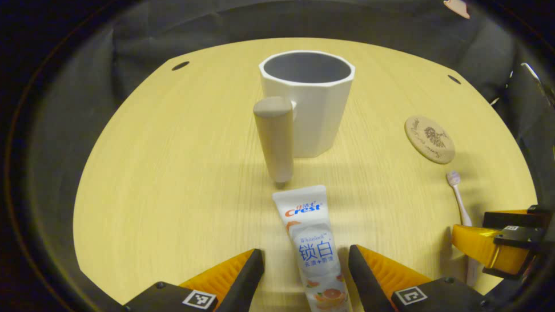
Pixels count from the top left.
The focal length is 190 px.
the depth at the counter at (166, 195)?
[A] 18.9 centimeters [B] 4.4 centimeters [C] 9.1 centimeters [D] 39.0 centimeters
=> [A]
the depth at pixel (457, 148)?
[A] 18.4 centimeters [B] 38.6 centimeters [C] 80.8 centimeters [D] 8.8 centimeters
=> [A]
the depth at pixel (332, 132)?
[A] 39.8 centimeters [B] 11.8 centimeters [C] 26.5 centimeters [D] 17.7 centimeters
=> [D]
